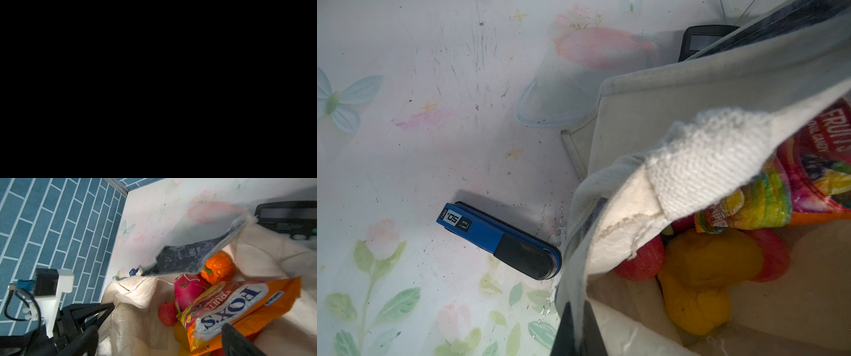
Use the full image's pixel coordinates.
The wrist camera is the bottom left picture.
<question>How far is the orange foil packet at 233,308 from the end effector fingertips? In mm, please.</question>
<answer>94 mm, roughly.</answer>
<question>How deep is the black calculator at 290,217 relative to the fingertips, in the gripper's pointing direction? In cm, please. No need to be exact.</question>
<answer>20 cm in the pointing direction.</answer>
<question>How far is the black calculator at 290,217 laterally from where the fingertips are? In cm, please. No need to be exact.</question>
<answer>Close to 28 cm to the right.</answer>
